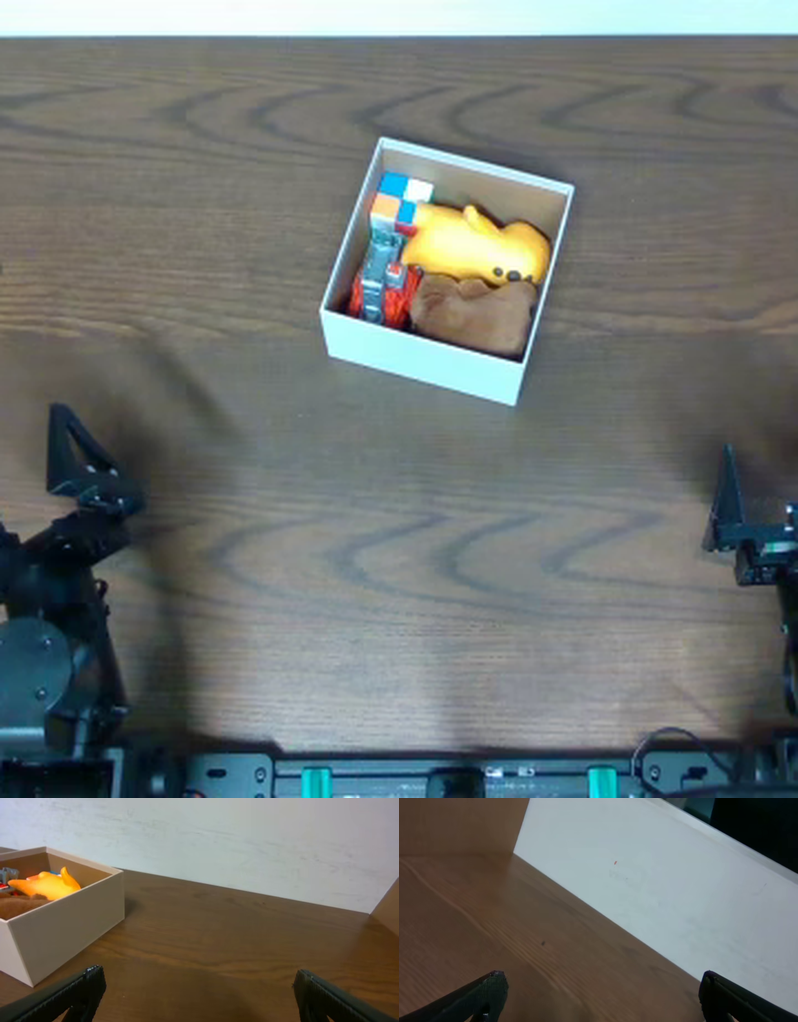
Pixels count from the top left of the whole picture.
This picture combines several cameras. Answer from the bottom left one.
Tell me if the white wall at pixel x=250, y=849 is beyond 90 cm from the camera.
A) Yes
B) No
B

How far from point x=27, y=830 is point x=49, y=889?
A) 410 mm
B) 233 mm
A

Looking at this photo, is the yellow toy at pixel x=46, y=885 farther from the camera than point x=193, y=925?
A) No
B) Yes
A

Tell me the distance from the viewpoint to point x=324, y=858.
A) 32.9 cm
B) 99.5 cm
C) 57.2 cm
C

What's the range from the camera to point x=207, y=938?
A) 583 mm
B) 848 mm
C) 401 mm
C

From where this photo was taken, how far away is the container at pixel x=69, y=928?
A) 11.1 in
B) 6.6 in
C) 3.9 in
A

